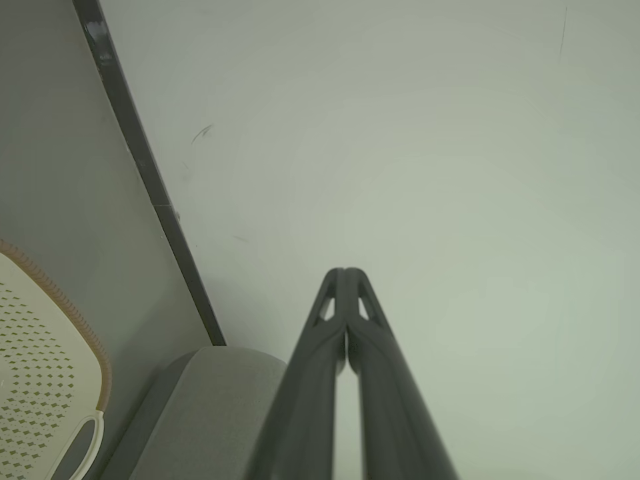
Question: If I'm looking through this camera, how far away is the spot at pixel (482, 394)?
Answer: 101.1 centimetres.

Question: Range to the spot at pixel (11, 158)?
Answer: 53.6 centimetres.

Question: Range to the spot at pixel (453, 367)?
Answer: 97.3 centimetres.

Question: Say the depth of the spot at pixel (603, 381).
Answer: 93.5 centimetres.

Question: How far off is the spot at pixel (56, 197) from whoever took this picture?
Answer: 61.8 centimetres.

